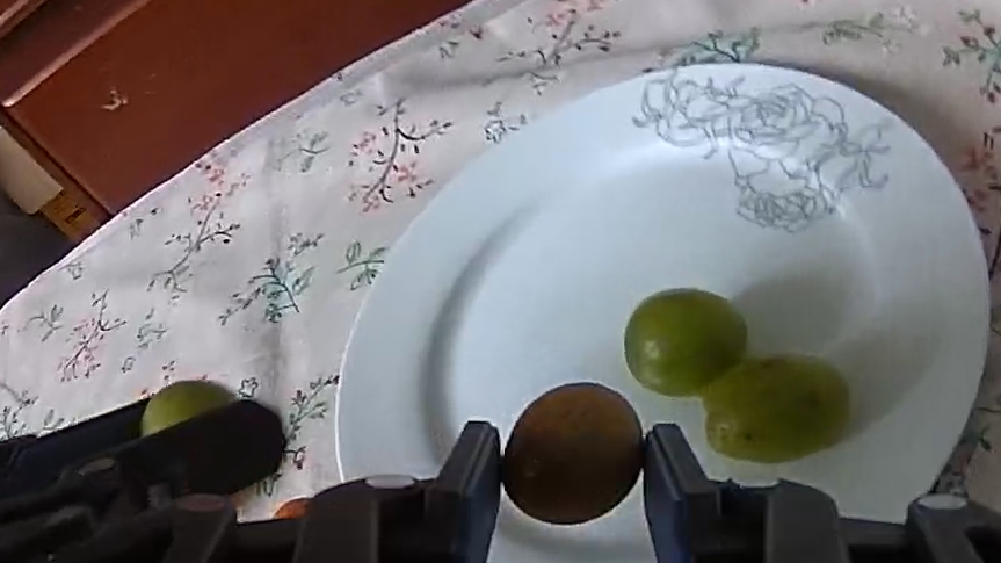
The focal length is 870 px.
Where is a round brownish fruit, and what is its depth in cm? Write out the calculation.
Location: (577, 454)
Endpoints: (570, 524), (575, 383)
Size in the image = √((575 - 570)² + (524 - 383)²) = 141 px
Real size ≈ 2.4 cm
Distance = focal length · real size / size in the image = 870 · 2.4 / 141 = 14.8 cm
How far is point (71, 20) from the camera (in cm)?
35.9
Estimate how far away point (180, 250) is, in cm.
41.2
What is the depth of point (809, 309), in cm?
23.9
